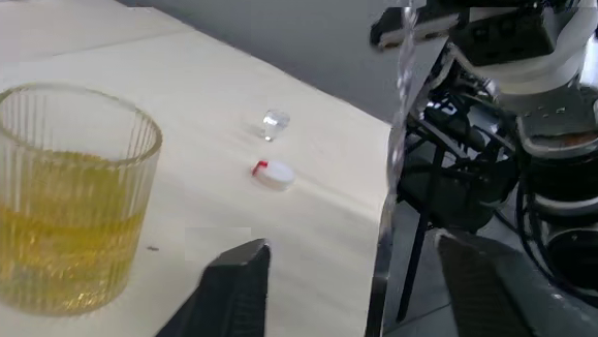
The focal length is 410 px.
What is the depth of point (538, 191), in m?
0.294
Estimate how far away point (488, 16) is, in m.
0.162
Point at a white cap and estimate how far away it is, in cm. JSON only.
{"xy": [272, 174], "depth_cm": 38.8}
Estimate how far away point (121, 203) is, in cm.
18.6
